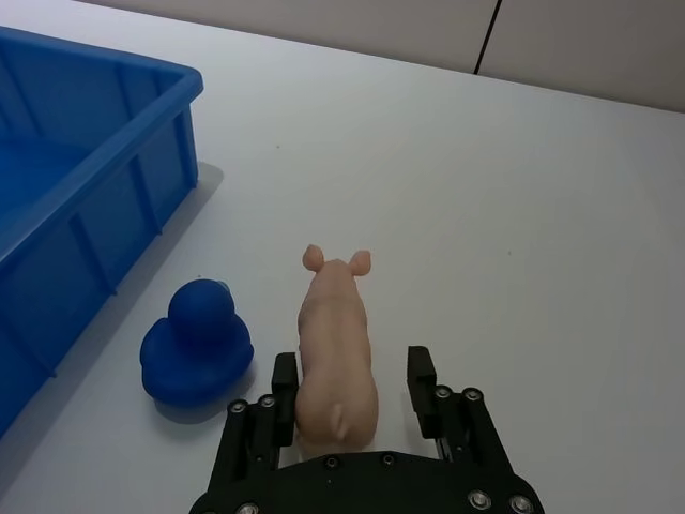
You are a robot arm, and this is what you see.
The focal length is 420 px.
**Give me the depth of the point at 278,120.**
The point at 278,120 sits about 35.9 cm away.

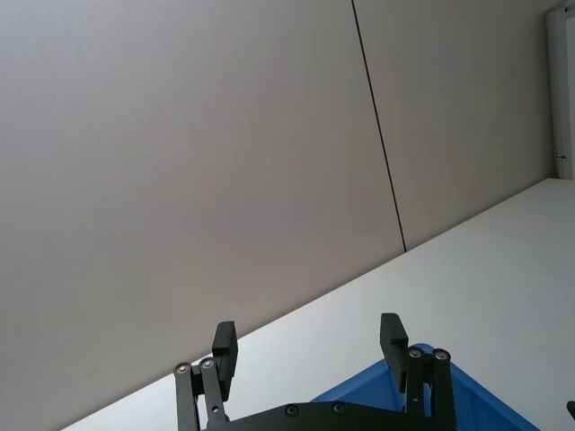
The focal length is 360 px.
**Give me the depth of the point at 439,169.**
The point at 439,169 sits about 69.6 cm away.

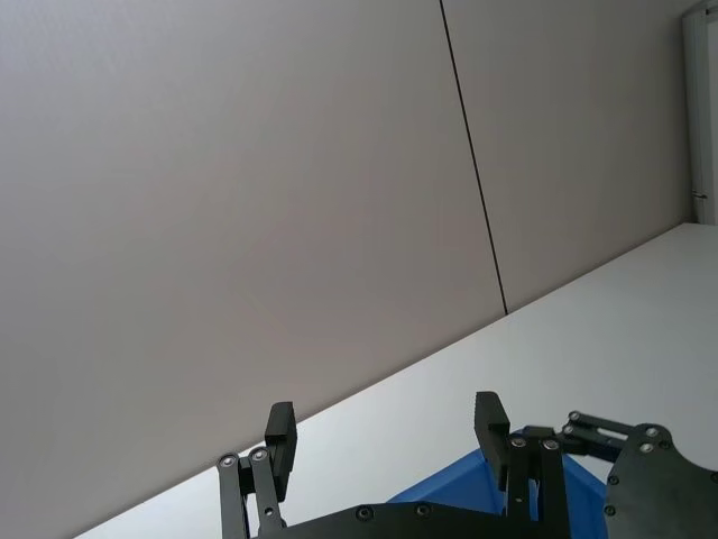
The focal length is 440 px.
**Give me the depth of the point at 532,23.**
The point at 532,23 sits about 62.1 cm away.

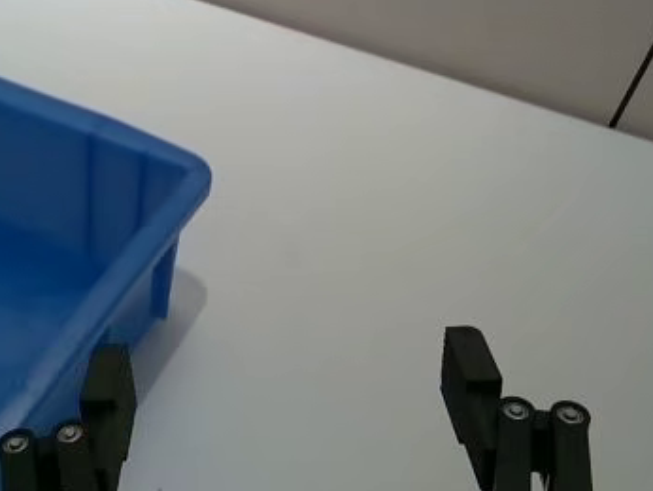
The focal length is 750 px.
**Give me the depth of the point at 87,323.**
The point at 87,323 sits about 22.5 cm away.

